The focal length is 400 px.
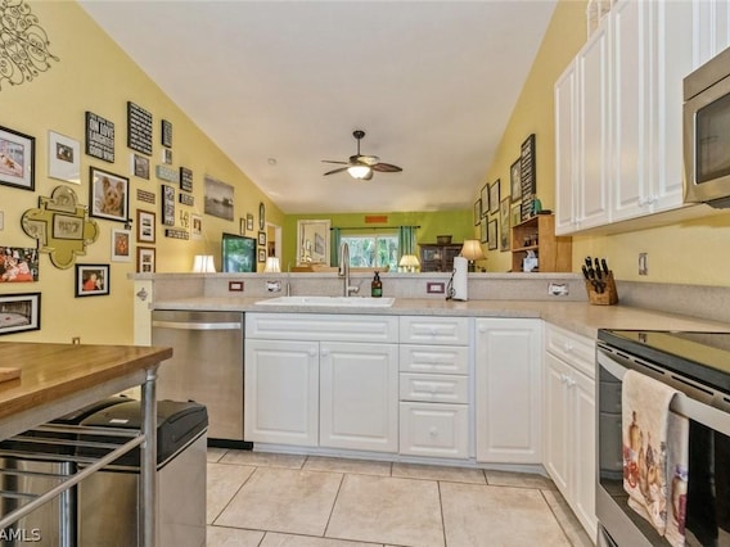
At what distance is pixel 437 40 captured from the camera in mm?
3774

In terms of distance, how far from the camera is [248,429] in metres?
2.48

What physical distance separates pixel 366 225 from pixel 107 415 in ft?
27.6

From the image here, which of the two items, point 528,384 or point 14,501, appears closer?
point 14,501

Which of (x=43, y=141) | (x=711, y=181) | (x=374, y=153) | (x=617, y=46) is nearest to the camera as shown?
(x=711, y=181)

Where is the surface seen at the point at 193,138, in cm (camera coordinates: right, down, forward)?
(-228, -180, 533)

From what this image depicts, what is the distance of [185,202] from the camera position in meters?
5.17

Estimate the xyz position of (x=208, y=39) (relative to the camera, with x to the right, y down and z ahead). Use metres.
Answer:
(-1.50, -2.25, 3.86)

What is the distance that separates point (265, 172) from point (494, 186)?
3817 mm

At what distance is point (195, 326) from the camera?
2494mm

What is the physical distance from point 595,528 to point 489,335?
3.15 ft

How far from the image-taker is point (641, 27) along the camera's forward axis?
1615 mm

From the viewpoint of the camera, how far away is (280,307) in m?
2.44

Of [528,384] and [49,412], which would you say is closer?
[49,412]

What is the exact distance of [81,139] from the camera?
3.57 metres

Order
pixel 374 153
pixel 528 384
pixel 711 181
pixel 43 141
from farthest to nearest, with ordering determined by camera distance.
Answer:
pixel 374 153
pixel 43 141
pixel 528 384
pixel 711 181

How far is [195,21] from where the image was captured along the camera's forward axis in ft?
12.0

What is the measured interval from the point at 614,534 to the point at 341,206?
8.12 m

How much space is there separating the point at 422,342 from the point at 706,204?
4.58ft

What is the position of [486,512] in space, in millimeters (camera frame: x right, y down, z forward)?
(568, 1122, 1895)

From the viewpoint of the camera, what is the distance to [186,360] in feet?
8.27

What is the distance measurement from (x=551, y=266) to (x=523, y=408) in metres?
1.49

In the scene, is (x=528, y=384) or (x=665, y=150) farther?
(x=528, y=384)
